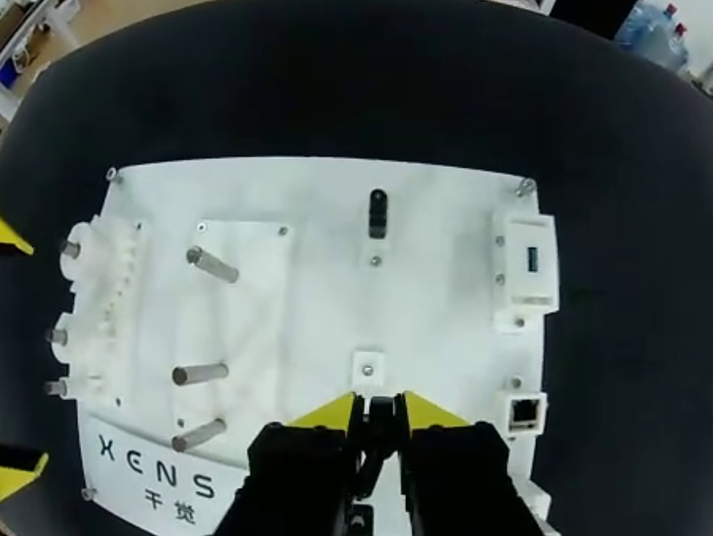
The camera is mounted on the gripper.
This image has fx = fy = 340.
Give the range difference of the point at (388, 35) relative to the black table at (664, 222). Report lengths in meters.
I'd say 0.051 m.

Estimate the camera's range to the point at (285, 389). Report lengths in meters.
Around 0.155 m.

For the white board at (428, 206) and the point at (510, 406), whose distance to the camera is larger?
It's the white board at (428, 206).

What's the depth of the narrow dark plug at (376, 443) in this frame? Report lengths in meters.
Roughly 0.090 m from the viewpoint.

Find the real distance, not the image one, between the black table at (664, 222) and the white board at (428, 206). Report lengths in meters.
The distance is about 0.185 m.

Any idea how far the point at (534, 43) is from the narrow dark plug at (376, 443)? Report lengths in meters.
My estimate is 0.311 m.

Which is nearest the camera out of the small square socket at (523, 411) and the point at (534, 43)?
Going with the small square socket at (523, 411).

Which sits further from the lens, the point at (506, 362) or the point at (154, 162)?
Farther: the point at (154, 162)

